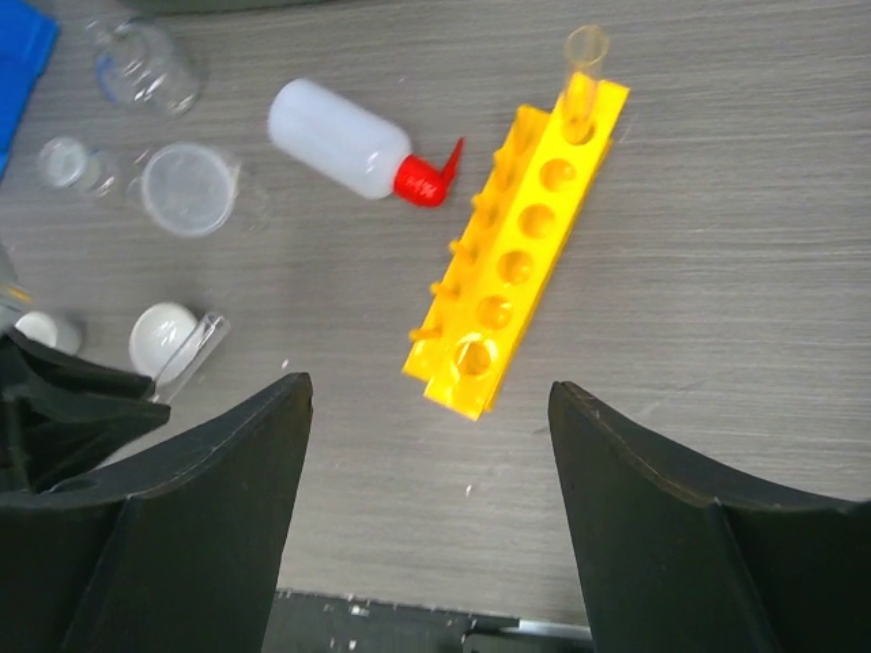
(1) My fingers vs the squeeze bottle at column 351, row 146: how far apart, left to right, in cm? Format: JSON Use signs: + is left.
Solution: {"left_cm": 6.3}
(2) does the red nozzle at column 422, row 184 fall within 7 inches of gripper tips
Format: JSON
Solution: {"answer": false}
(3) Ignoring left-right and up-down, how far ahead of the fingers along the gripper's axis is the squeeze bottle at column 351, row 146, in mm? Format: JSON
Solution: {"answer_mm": 278}
